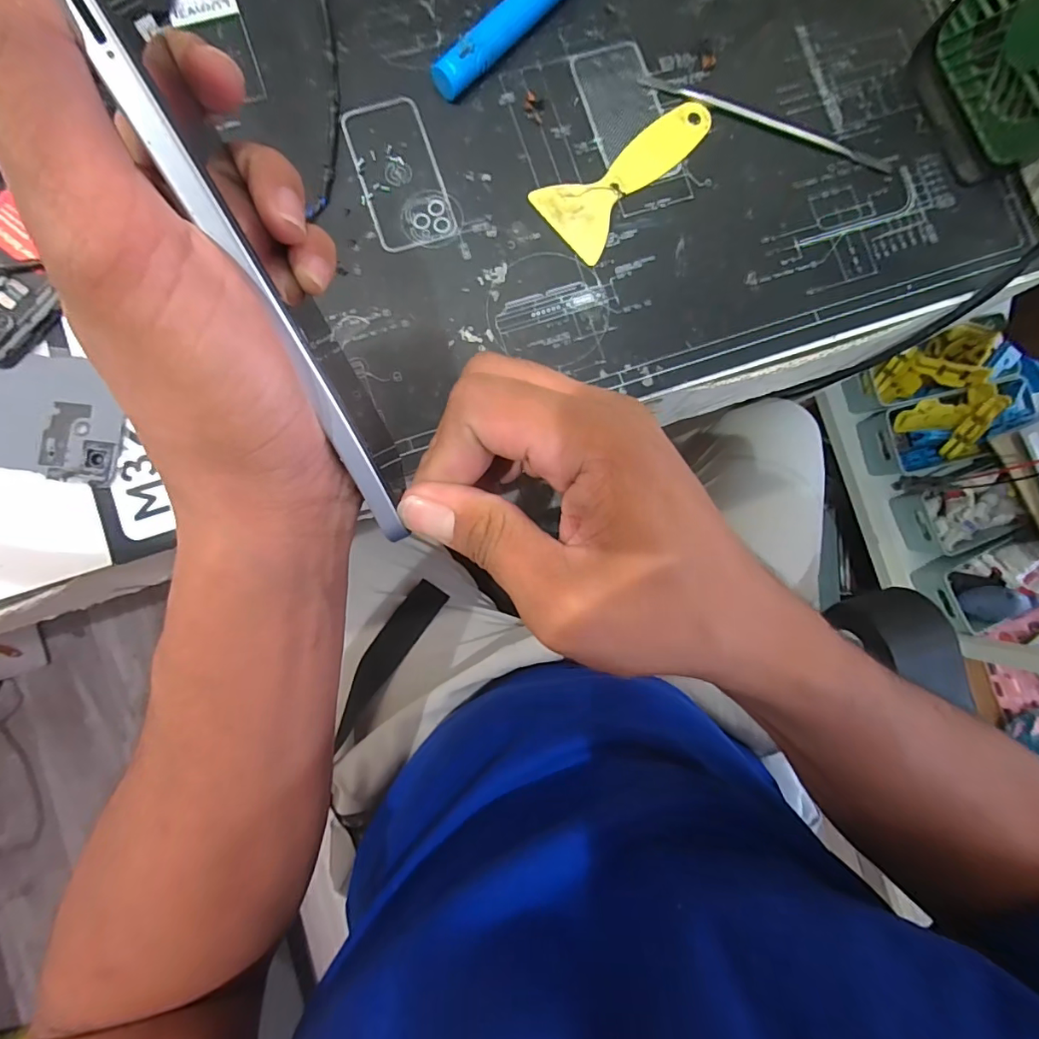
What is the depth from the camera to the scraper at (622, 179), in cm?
30.3
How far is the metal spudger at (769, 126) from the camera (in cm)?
31.2
